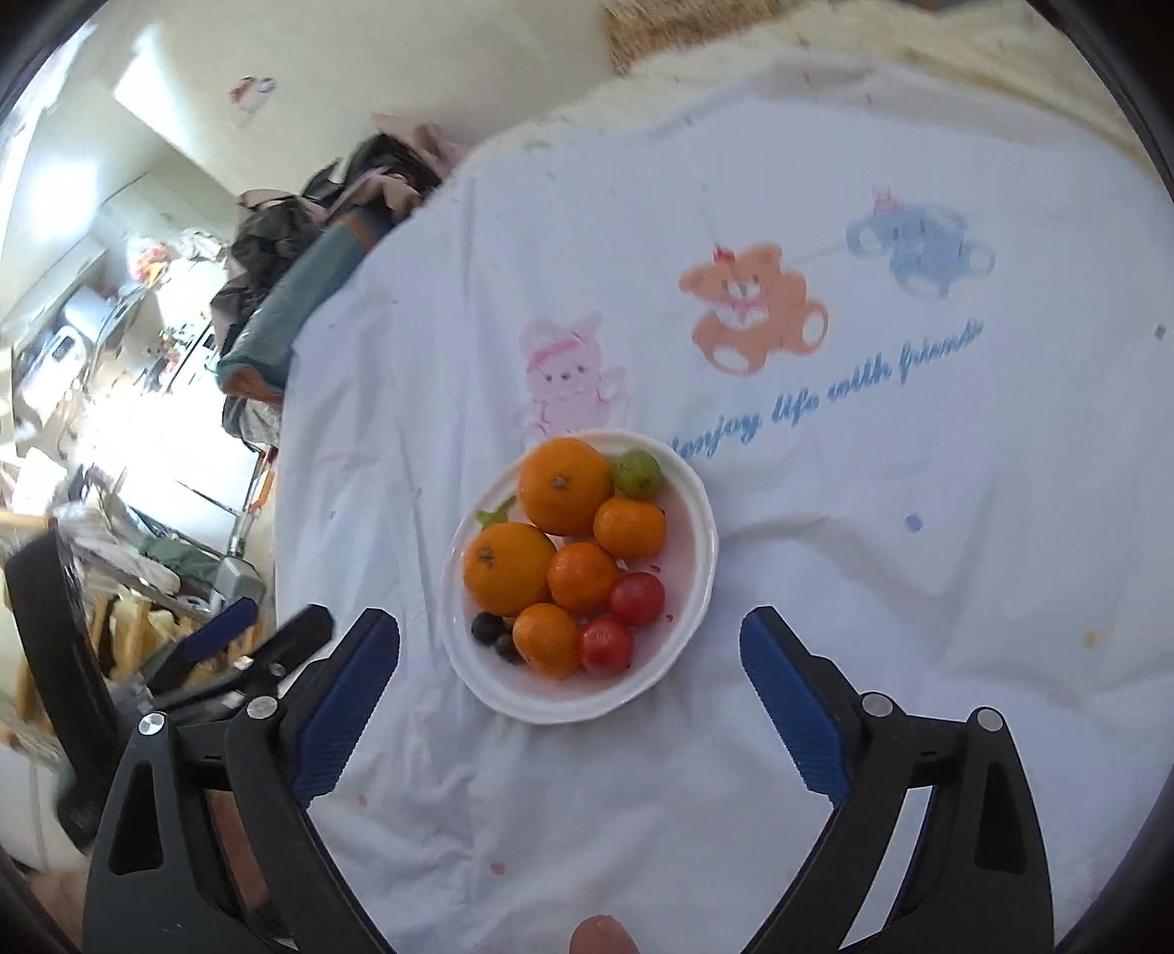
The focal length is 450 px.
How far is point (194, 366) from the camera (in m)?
1.917
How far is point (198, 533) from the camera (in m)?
1.791
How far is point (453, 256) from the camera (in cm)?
55.5
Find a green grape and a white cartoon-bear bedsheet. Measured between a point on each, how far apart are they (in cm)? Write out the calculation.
Green grape: pixel (636, 472), depth ≈ 26.9 cm
White cartoon-bear bedsheet: pixel (916, 587), depth ≈ 17.1 cm
Difference in the image plane ≈ 14.4 cm
Depth difference = 26.9 − 17.1 = 9.8 cm
Total distance = √(difference in the image plane² + depth difference²) = √(14.4² + 9.8²) = 17.4 cm
